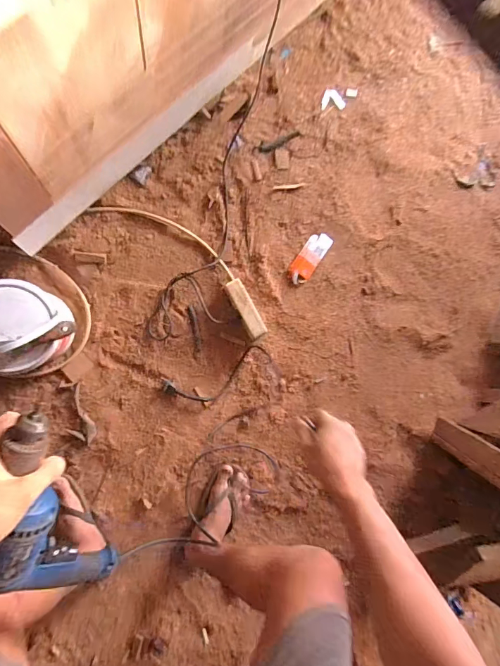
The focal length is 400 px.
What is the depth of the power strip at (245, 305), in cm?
99.8
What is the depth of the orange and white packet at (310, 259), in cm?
106.4
